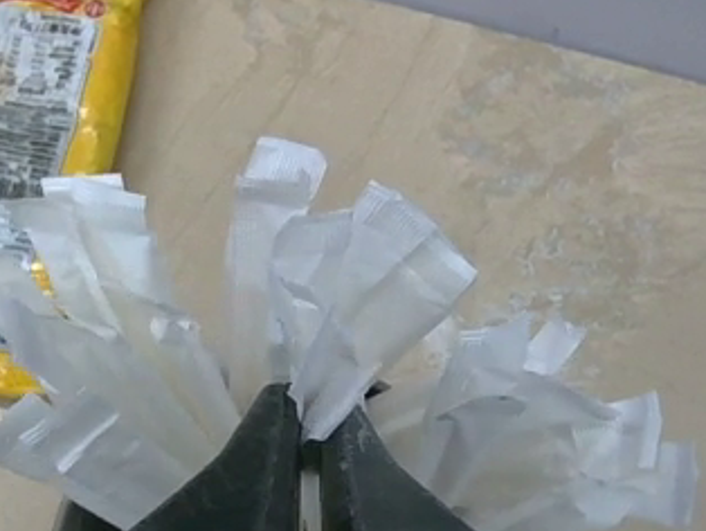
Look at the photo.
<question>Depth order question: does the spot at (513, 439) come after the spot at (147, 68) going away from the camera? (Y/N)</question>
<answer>N</answer>
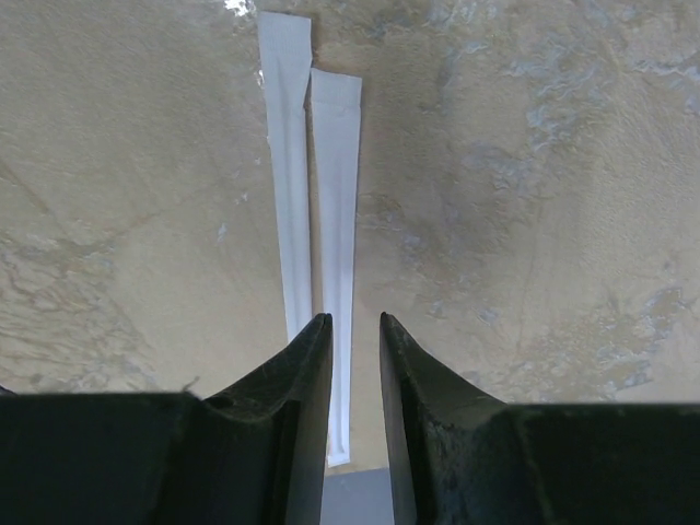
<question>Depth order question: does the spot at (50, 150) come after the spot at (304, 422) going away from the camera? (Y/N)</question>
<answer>Y</answer>
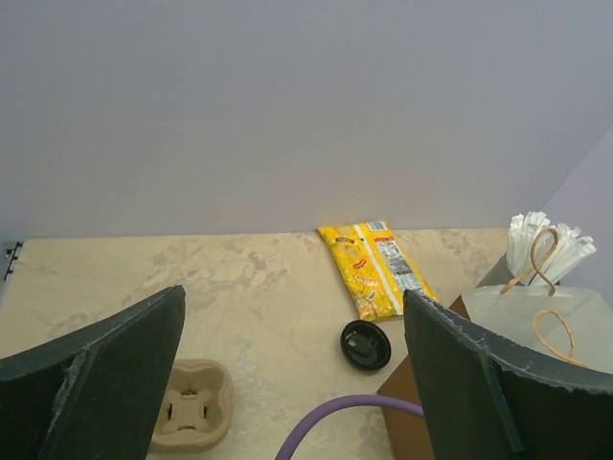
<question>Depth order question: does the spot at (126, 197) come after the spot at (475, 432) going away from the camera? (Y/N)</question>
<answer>Y</answer>
